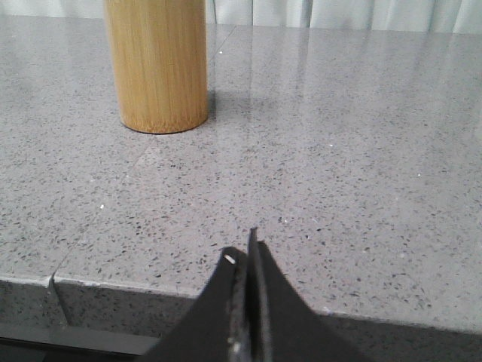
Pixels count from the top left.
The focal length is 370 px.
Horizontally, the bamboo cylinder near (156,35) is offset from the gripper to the left.
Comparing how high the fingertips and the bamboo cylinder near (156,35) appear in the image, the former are lower.
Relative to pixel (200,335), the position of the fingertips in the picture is higher.
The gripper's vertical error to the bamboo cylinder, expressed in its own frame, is 68 millimetres up.
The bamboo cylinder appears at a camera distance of 278 millimetres.
